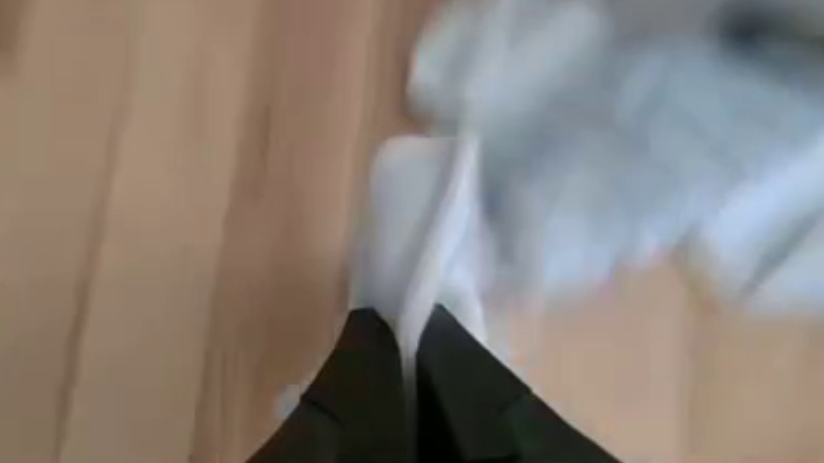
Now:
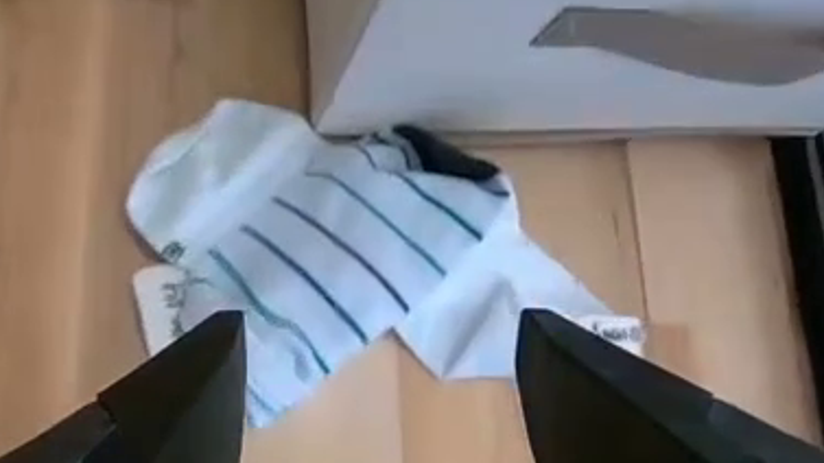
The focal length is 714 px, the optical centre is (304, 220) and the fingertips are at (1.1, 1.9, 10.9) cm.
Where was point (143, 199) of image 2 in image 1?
[429, 57]
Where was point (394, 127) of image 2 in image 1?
[725, 1]
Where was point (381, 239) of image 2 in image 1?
[685, 136]
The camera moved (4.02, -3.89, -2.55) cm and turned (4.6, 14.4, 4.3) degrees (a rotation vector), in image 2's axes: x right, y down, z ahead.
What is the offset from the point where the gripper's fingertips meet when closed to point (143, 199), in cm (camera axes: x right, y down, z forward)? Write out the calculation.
Same point in image 1: (429, 57)
Lens distortion: small
With the camera's turn undone = (429, 57) rotated by (-4.6, -14.4, -4.3) degrees = (238, 116)
Parallax in x = 238 - 143 = 95 px
Pixels from centre = 238 - 304 = -66 px
Depth = (focal length * move right - pixels from centre * move ahead) / parallax = (714 * 4.02 - (-66) * (-2.55)) / 95 = (2870.28 - 168.3) / 95 = 2701.98 / 95 = 28.4 cm
Right of the camera = (x - centre x) * depth / focal length = (143 - 304) * 28.4 / 714 = -6.4 cm
Down from the camera = (y - centre y) * depth / focal length = (199 - 220) * 28.4 / 714 = -0.8 cm
From the fingertips = (right, down, depth) - fingertips = (-6.4, -0.8, 28.4) - (1.1, 1.9, 10.9) = (-7.5, -2.7, 17.5) cm
Between the fingers? no
